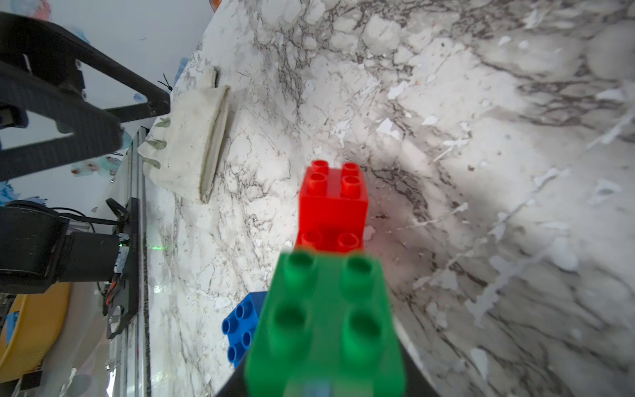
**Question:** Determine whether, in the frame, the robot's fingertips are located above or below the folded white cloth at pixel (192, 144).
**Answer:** below

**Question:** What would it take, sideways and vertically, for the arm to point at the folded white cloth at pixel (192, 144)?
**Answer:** 17.1 cm to the left and 1.5 cm up

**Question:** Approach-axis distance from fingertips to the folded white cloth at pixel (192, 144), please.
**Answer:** 23.0 cm

